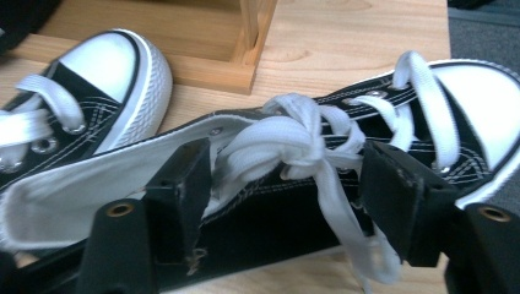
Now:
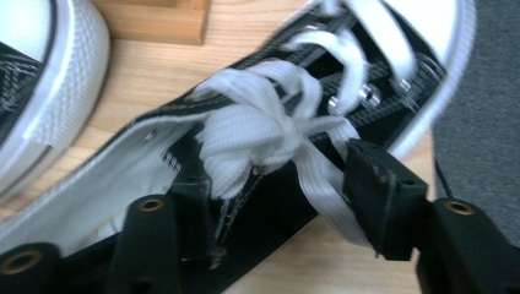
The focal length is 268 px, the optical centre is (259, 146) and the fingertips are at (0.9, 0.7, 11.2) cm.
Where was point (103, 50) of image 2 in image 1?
[167, 94]
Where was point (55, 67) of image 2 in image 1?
[131, 108]
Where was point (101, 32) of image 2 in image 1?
[167, 79]
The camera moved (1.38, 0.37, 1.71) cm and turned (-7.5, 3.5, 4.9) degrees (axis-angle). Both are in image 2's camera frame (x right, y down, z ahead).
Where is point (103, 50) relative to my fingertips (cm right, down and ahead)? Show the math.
In image 1: (167, 94)
Lens distortion: small
With the camera's turn undone = (167, 94) rotated by (7.5, -3.5, -4.9) degrees = (139, 64)
Disparity in x = 139 - 103 = 36 px
Pixels from centre = 139 - 259 = -120 px
Depth = (focal length * move right - pixels from centre * move ahead) / disparity = (268 * 1.38 - (-120) * 1.71) / 36 = (369.84 - (-205.2)) / 36 = 575.04 / 36 = 16.0 cm
Right of the camera = (x - centre x) * depth / focal length = (103 - 259) * 16.0 / 268 = -9.3 cm
Down from the camera = (y - centre y) * depth / focal length = (50 - 146) * 16.0 / 268 = -5.7 cm
Offset = (right, down, depth) - fingertips = (-9.3, -5.7, 16.0) - (0.9, 0.7, 11.2) = (-10.2, -6.4, 4.8) cm
Between the fingers? no
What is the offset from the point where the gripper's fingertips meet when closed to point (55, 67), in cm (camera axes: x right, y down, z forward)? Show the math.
In image 1: (131, 108)
Lens distortion: small
With the camera's turn undone = (131, 108) rotated by (7.5, -3.5, -4.9) degrees = (102, 82)
Disparity in x = 102 - 55 = 47 px
Pixels from centre = 102 - 259 = -157 px
Depth = (focal length * move right - pixels from centre * move ahead) / disparity = (268 * 1.38 - (-157) * 1.71) / 47 = (369.84 - (-268.47)) / 47 = 638.31 / 47 = 13.6 cm
Right of the camera: about -10.5 cm
Down from the camera: about -4.1 cm
Offset = (right, down, depth) - fingertips = (-10.5, -4.1, 13.6) - (0.9, 0.7, 11.2) = (-11.4, -4.8, 2.4) cm
Between the fingers? no
